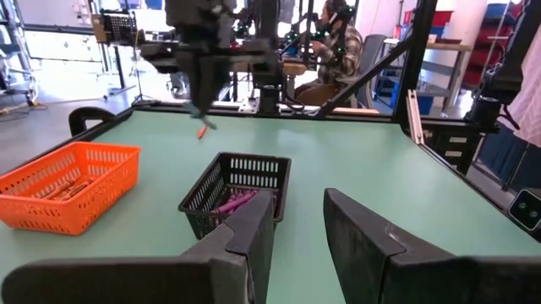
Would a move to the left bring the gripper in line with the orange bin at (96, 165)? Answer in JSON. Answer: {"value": true}
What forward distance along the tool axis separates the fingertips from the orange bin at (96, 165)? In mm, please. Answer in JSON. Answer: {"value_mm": 305}
